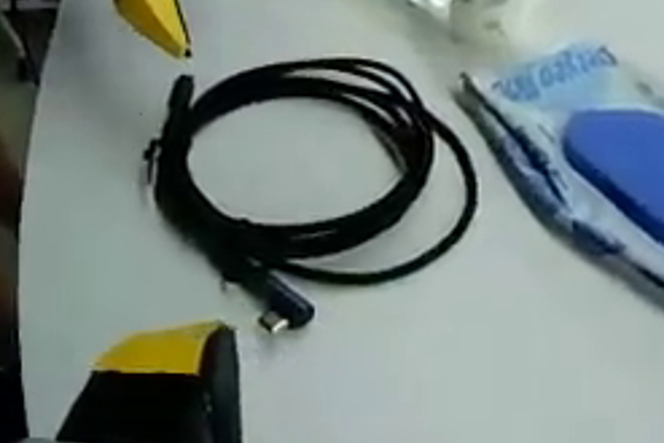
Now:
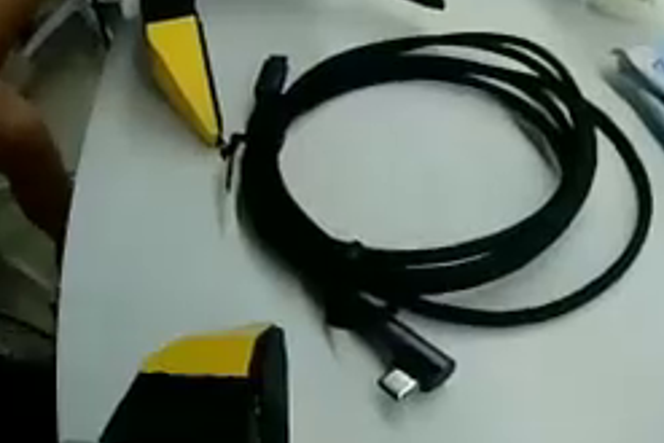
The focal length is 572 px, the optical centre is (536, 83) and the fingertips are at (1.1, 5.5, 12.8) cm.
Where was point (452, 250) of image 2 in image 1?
[317, 225]
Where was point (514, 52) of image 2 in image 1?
[373, 75]
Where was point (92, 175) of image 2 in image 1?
[40, 170]
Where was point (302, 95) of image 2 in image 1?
[204, 109]
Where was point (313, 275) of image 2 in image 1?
[213, 247]
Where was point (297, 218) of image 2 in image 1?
[201, 204]
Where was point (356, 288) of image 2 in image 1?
[244, 254]
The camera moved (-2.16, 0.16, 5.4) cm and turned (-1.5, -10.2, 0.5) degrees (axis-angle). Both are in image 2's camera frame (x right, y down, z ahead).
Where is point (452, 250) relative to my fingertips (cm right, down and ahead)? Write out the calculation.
Match in image 1: (317, 225)
Lens distortion: too large to triangulate
Depth: about 14.5 cm
Right of the camera: about -2.2 cm
Down from the camera: about 4.4 cm
Offset = (right, down, depth) - fingertips = (-2.2, 4.4, 14.5) - (1.1, 5.5, 12.8) = (-3.3, -1.1, 1.7) cm
Between the fingers? no
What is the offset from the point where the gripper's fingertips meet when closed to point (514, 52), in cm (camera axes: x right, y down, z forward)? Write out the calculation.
Match in image 1: (373, 75)
Lens distortion: too large to triangulate
Depth: about 25.4 cm
Right of the camera = (x - centre x) * depth / focal length = (514 - 536) * 25.4 / 572 = -1.0 cm
Down from the camera = (y - centre y) * depth / focal length = (52 - 83) * 25.4 / 572 = -1.4 cm
Offset = (right, down, depth) - fingertips = (-1.0, -1.4, 25.4) - (1.1, 5.5, 12.8) = (-2.1, -6.9, 12.6) cm
Between the fingers? no
